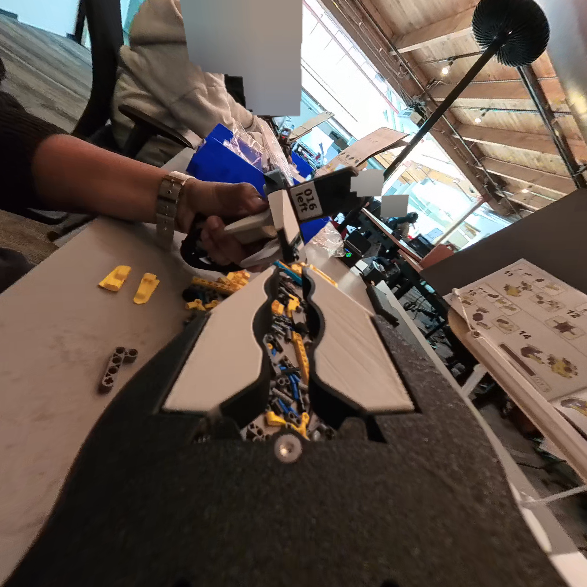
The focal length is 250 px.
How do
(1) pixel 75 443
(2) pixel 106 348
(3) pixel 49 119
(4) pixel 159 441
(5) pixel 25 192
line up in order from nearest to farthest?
(4) pixel 159 441
(1) pixel 75 443
(2) pixel 106 348
(5) pixel 25 192
(3) pixel 49 119

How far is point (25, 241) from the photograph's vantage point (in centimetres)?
96.5

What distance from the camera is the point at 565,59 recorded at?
1949mm

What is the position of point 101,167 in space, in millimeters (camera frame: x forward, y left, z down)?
(264, 205, -135)

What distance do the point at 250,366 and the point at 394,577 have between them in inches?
2.04

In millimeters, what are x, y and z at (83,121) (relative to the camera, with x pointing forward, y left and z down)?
(871, 745, -608)

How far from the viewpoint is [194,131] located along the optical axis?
3.140 feet

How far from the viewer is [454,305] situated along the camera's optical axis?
0.398 m

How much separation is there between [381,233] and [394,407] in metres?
3.051

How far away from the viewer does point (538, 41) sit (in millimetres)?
1173

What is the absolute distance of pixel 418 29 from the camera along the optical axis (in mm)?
4117

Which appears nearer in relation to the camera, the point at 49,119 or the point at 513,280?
the point at 513,280

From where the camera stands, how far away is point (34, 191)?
0.866ft

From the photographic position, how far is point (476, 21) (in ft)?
4.258

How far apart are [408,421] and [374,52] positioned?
6.761 m

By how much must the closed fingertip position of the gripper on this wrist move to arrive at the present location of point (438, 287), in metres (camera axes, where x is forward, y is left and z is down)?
(0.282, -0.256, 0.004)

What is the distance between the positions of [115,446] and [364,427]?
0.190 ft

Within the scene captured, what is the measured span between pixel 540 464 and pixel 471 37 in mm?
5529

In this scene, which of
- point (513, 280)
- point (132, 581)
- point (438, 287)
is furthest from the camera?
point (438, 287)

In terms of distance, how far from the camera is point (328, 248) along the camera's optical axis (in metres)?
0.698

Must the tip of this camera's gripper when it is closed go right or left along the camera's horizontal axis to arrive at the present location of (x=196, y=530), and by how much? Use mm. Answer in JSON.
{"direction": "left", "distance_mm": 16}

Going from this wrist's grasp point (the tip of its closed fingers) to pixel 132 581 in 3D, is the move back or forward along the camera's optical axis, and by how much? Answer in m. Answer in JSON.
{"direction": "back", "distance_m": 0.116}

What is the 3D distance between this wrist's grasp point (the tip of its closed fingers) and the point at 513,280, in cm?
40.1

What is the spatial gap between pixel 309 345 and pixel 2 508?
0.259 metres

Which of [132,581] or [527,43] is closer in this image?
[132,581]

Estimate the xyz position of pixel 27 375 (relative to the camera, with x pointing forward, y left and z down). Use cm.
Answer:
(14.3, 15.4, 4.8)

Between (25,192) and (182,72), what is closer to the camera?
(25,192)
